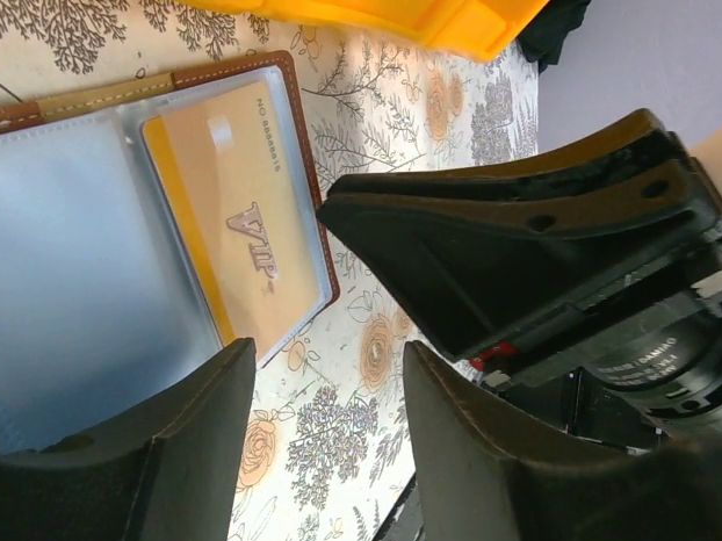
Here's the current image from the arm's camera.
Direction check: does moving the card holder at x=24, y=255 to the pale yellow-tan card at x=216, y=148 mean going left or right in the image? Right.
If the pale yellow-tan card at x=216, y=148 were slid to the card holder at x=24, y=255, which way would it move in the image, down or up? Down.
Looking at this image, if the gripper moves 3.2 centimetres forward, will the fingertips stop short of the pale yellow-tan card at x=216, y=148? Return a boolean. True
The pale yellow-tan card at x=216, y=148 is fixed in place. Closer to the camera or farther from it: which way does the card holder at x=24, y=255 have to go to reach it? Farther.
